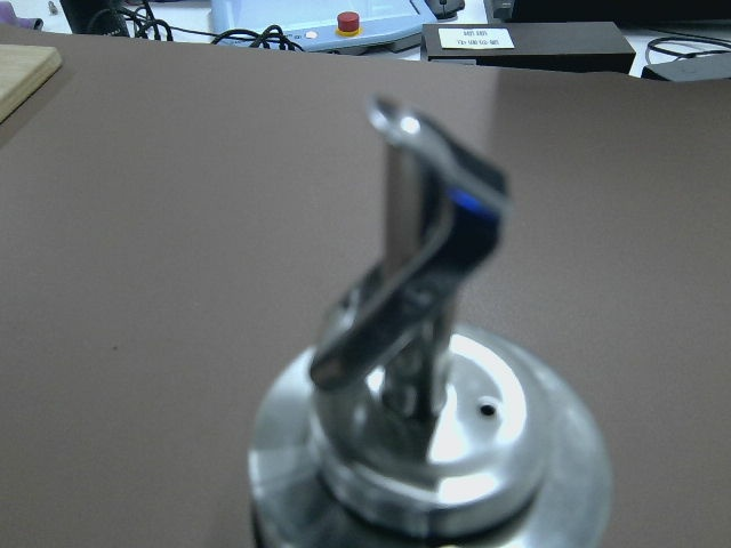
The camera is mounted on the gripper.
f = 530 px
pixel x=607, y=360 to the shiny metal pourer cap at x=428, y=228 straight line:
0.198 meters
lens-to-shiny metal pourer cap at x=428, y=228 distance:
0.121 meters
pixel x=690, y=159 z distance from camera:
0.389 meters
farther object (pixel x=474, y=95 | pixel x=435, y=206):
pixel x=474, y=95
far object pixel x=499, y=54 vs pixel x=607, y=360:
pixel x=499, y=54
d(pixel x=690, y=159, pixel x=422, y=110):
0.205 meters
